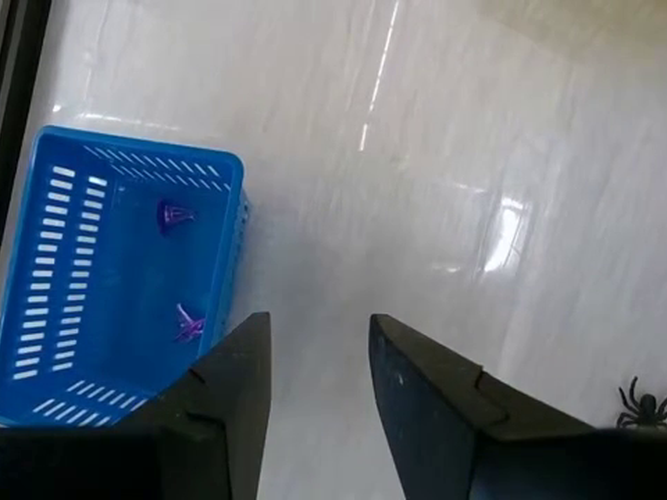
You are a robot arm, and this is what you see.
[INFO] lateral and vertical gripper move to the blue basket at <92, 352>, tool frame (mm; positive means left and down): 125, 94
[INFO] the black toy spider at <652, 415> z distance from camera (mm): 208
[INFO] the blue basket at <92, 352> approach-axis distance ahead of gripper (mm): 139
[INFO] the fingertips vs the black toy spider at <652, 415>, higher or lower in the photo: higher
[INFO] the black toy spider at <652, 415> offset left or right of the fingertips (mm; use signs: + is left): -163
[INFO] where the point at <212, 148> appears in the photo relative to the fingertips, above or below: above
